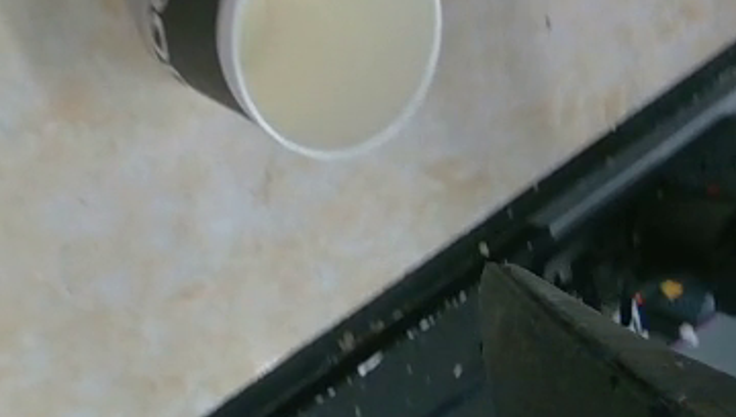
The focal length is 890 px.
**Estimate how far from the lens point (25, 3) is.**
34.3cm

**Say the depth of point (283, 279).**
45.5cm

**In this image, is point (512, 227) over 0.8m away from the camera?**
no

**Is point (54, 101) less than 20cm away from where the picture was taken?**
no

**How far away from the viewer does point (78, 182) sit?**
37.6cm

